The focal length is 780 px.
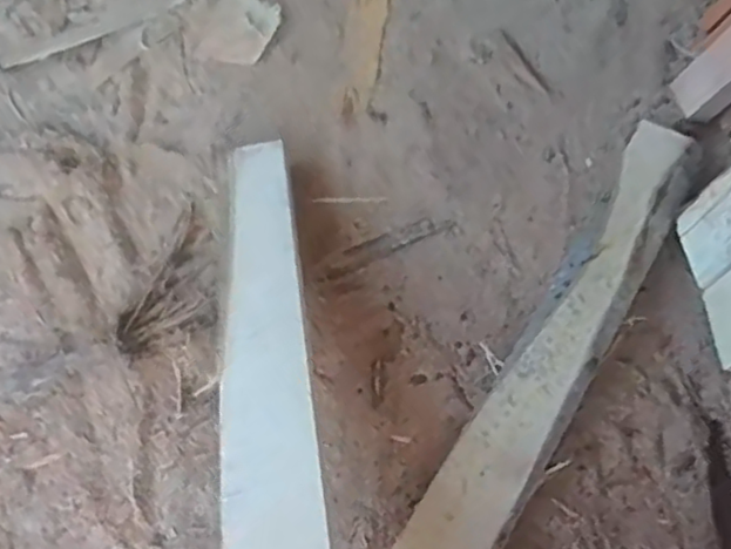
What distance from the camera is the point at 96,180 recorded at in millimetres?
1093

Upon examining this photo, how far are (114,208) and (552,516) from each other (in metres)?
0.688

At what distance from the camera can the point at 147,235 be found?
3.380ft

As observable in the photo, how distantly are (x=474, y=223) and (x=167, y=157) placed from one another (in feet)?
1.434

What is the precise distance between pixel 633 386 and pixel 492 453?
0.192 meters

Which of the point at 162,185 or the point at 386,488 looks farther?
the point at 162,185

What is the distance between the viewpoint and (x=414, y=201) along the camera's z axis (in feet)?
3.347

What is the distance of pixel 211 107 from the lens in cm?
116.3

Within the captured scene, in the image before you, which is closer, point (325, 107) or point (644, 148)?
point (644, 148)

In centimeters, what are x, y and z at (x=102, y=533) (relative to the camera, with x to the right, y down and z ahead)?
(-27.1, 26.9, 79.4)

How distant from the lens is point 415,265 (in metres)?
0.970

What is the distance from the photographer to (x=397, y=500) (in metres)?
0.793

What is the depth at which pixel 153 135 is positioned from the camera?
1.137 metres

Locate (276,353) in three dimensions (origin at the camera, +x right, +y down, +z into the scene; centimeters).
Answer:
(-8.7, 8.0, 76.9)

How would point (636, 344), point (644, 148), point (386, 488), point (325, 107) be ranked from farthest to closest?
point (325, 107) → point (644, 148) → point (636, 344) → point (386, 488)

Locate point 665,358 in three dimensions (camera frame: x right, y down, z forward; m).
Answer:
(0.346, 0.098, 0.873)

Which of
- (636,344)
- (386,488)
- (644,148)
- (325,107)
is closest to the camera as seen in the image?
(386,488)

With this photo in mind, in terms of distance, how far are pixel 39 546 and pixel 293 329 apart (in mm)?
346

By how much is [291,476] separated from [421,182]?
493mm

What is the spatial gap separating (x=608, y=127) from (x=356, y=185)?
1.153 feet

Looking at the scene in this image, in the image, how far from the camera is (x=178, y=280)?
972mm

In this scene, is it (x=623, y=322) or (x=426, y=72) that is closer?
(x=623, y=322)

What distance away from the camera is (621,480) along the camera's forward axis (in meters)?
0.784
